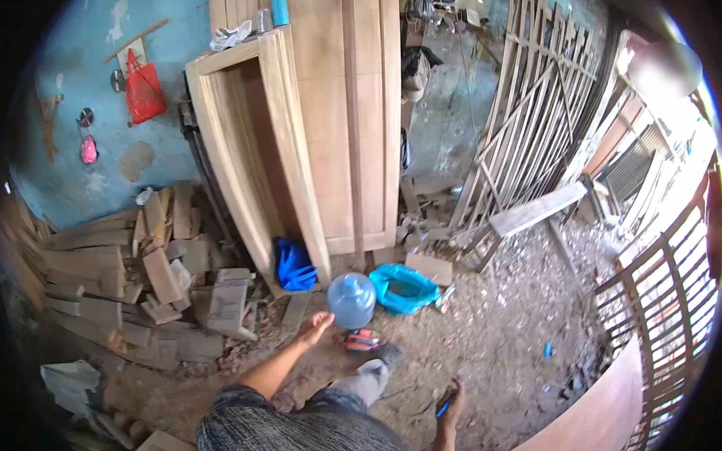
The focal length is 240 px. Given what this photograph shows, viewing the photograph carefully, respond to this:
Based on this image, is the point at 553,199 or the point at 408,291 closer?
the point at 408,291

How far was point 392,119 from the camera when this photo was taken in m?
1.137

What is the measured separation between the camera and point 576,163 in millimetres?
1726

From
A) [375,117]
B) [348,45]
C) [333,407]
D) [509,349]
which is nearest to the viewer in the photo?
[333,407]

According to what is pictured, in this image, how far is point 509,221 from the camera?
54.82 inches

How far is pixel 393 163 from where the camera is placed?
131.5cm

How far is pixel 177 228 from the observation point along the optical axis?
136.6 cm

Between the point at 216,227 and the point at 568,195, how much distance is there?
3.190 metres

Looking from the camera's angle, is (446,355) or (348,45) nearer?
(348,45)

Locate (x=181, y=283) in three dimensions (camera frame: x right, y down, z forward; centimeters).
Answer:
(-123.6, 39.5, 126.2)

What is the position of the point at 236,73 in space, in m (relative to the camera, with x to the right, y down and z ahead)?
(-0.596, -0.730, 0.858)

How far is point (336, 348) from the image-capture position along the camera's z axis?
4.502 feet

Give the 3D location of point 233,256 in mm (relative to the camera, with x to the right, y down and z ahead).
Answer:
(-936, 229, 1568)

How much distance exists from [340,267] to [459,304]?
920 mm

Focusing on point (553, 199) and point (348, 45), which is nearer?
point (348, 45)

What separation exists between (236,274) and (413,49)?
165.7cm

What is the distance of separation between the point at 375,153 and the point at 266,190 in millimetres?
659

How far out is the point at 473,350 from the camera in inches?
52.57

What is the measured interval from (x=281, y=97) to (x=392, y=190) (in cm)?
85.8

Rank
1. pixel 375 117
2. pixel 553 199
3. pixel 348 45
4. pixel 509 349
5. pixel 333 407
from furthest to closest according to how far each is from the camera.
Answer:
1. pixel 553 199
2. pixel 509 349
3. pixel 375 117
4. pixel 348 45
5. pixel 333 407

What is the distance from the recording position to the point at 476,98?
1.274 metres

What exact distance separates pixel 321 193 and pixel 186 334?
4.606 feet

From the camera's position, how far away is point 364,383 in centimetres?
67.0
